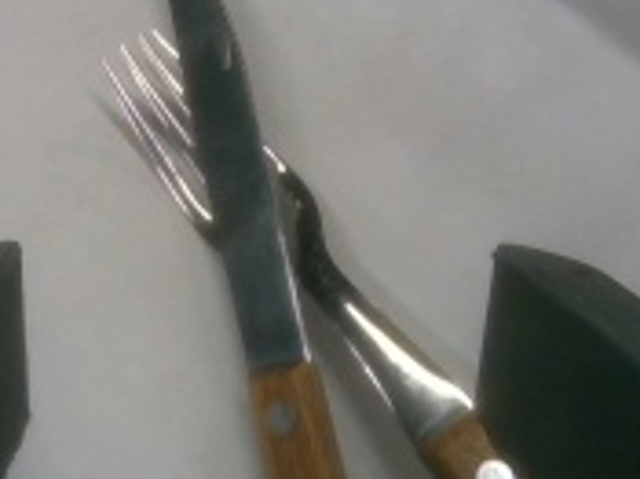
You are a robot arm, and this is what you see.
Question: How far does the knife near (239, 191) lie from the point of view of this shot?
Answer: It's roughly 16.2 centimeters from the lens.

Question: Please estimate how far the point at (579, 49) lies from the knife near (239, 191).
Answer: Looks like 8.5 centimeters.

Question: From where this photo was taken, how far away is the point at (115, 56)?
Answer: Its depth is about 18.7 centimeters.

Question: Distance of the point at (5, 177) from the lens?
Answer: Its depth is about 17.5 centimeters.

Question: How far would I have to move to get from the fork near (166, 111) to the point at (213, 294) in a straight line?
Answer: The distance is about 4.6 centimeters.

